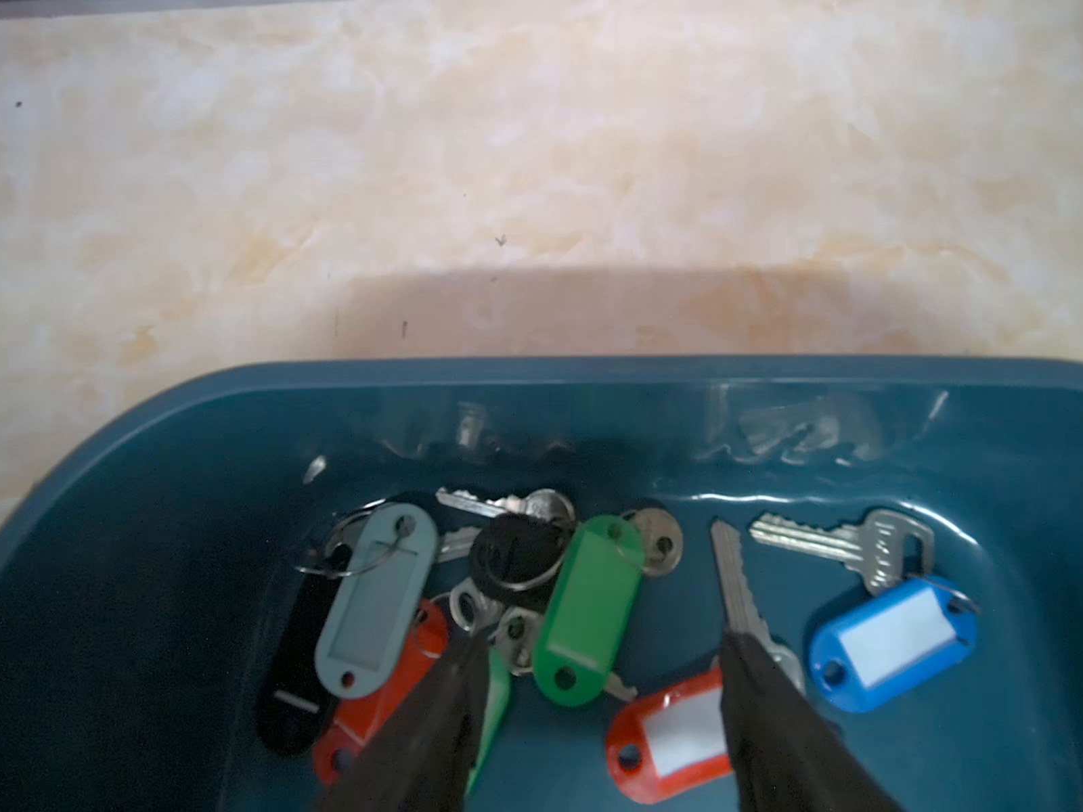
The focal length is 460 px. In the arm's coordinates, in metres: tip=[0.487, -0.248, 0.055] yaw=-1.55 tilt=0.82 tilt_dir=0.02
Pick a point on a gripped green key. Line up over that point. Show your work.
Gripped green key: pixel (594, 593)
Where the gripper would land: (599, 639)
Error right in the picture ≈ -0.001 m
Error up in the picture ≈ 0.011 m
Picture right, in the arm's axes = (cos(yaw), sin(yaw)) = (cos(-1.55), sin(-1.55)) = (0.021, -1.000)
Picture up, in the arm's axes = (-sin(yaw), cos(yaw)) = (1.000, 0.021)
Move = error right × picture right + error up × picture up = -0.001 × (0.021, -1.000) + 0.011 × (1.000, 0.021) = (0.011, 0.001) m
Target = tip + move = (0.487, -0.248) + (0.011, 0.001) = (0.498, -0.247) m
Length of the move = √(0.011² + 0.001²) = 0.011 m
Lined up before the move (within 0.02 m)? 0.011 < 0.02, so yes
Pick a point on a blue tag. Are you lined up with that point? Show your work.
Blue tag: pixel (905, 635)
Where the gripper would land: (599, 639)
Error right in the picture ≈ 0.086 m
Error up in the picture ≈ 0.000 m
Picture right, in the arm's axes = (cos(yaw), sin(yaw)) = (cos(-1.55), sin(-1.55)) = (0.021, -1.000)
Picture up, in the arm's axes = (-sin(yaw), cos(yaw)) = (1.000, 0.021)
Move = error right × picture right + error up × picture up = 0.086 × (0.021, -1.000) + 0.000 × (1.000, 0.021) = (0.002, -0.086) m
Target = tip + move = (0.487, -0.248) + (0.002, -0.086) = (0.489, -0.334) m
Length of the move = √(0.002² + (-0.086)²) = 0.086 m
Lined up (within 0.02 m)? 0.086 ≥ 0.02, so no
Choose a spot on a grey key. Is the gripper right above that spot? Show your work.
Grey key: pixel (865, 545)
Where the gripper would land: (599, 639)
Error right in the picture ≈ 0.080 m
Error up in the picture ≈ 0.022 m
Picture right, in the arm's axes = (cos(yaw), sin(yaw)) = (cos(-1.55), sin(-1.55)) = (0.021, -1.000)
Picture up, in the arm's axes = (-sin(yaw), cos(yaw)) = (1.000, 0.021)
Move = error right × picture right + error up × picture up = 0.080 × (0.021, -1.000) + 0.022 × (1.000, 0.021) = (0.024, -0.080) m
Target = tip + move = (0.487, -0.248) + (0.024, -0.080) = (0.511, -0.328) m
Length of the move = √(0.024² + (-0.080)²) = 0.084 m
Lined up (within 0.02 m)? 0.084 ≥ 0.02, so no
